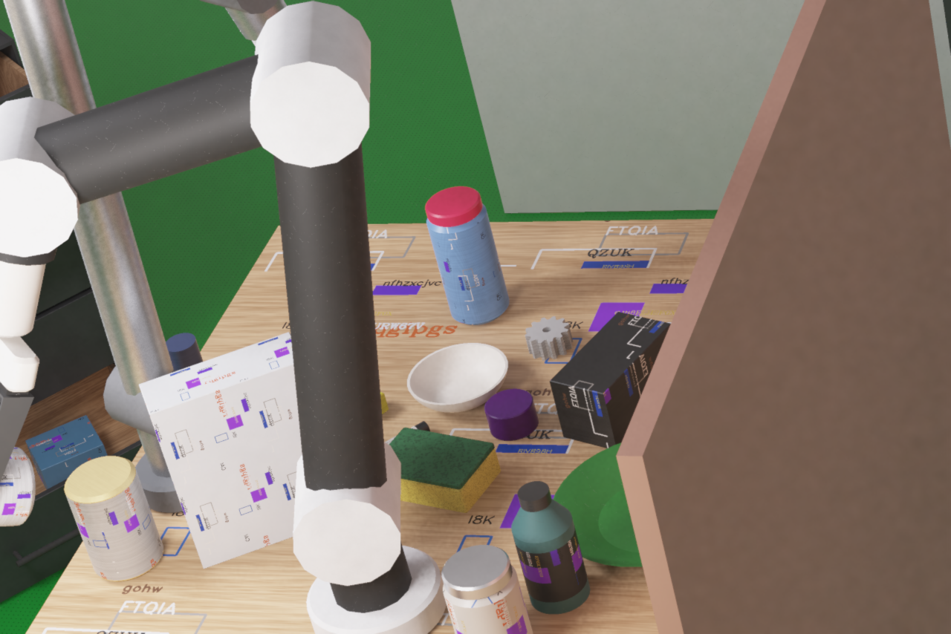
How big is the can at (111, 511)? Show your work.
Real size ≈ 12.8 cm
Opposite edges: (92, 459), (135, 578)
Apparent size = √((135 − 92)² + (578 − 459)²) = 127 px
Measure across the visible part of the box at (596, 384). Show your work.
Real size ≈ 14.5 cm
Opposite edges: (574, 439), (626, 313)
Apparent size = √((626 − 574)² + (439 − 313)²) = 136 px
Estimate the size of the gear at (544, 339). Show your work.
Real size ≈ 4.8 cm
Opposite edges: (527, 344), (571, 333)
Apparent size = √((571 − 527)² + (344 − 333)²) = 45 px
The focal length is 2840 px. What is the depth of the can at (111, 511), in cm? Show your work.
Depth = focal length × real size / apparent size = 2840 × 12.8 / 127 = 286.2 cm
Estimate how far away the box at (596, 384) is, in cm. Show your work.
Depth = focal length × real size / apparent size = 2840 × 14.5 / 136 = 302.8 cm
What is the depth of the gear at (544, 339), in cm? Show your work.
Depth = focal length × real size / apparent size = 2840 × 4.8 / 45 = 302.9 cm
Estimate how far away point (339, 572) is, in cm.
264.5
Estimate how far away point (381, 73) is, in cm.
550.5
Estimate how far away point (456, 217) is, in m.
3.040
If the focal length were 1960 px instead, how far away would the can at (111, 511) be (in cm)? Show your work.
Depth = focal length × real size / apparent size = 1960 × 12.8 / 127 = 197.5 cm
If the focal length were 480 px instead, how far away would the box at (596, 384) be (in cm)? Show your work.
Depth = focal length × real size / apparent size = 480 × 14.5 / 136 = 51.2 cm
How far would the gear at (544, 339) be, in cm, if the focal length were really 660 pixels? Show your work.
Depth = focal length × real size / apparent size = 660 × 4.8 / 45 = 70.4 cm
